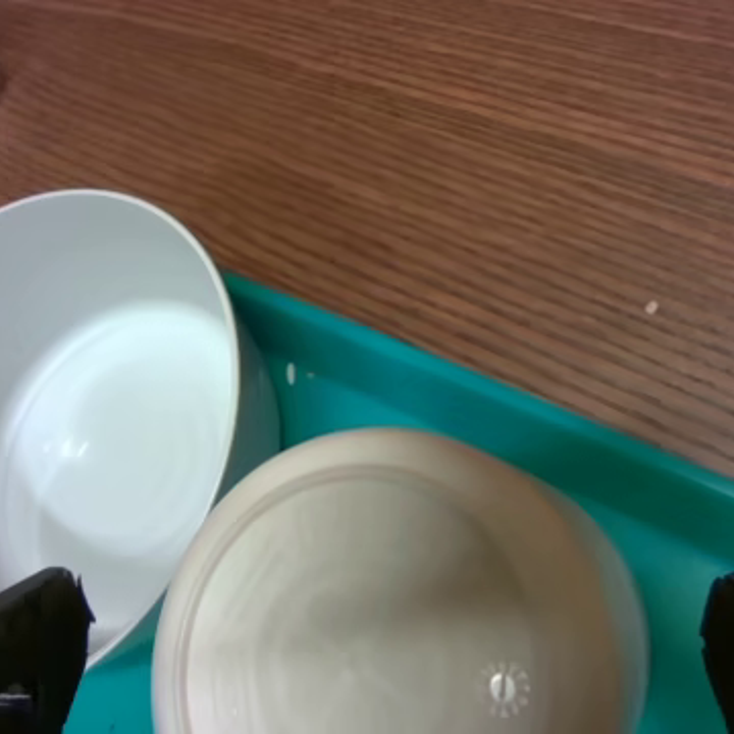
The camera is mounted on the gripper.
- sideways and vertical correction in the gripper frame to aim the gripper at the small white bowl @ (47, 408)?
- Left: 10.5 cm, down: 2.3 cm
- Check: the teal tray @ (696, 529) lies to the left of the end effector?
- No
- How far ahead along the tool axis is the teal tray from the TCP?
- ~4.2 cm
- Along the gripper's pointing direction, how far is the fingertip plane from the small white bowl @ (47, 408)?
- ~10.2 cm
